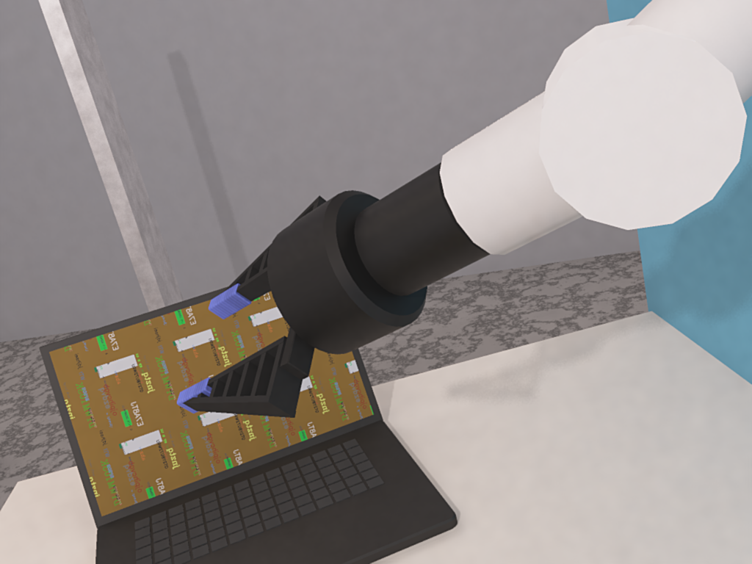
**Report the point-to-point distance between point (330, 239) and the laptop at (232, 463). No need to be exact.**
about 0.6 m

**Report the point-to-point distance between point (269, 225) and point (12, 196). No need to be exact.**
about 1.4 m

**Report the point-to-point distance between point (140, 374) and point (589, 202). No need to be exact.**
about 0.7 m

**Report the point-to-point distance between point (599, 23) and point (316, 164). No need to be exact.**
about 1.3 m

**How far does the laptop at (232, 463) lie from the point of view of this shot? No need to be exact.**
about 0.9 m

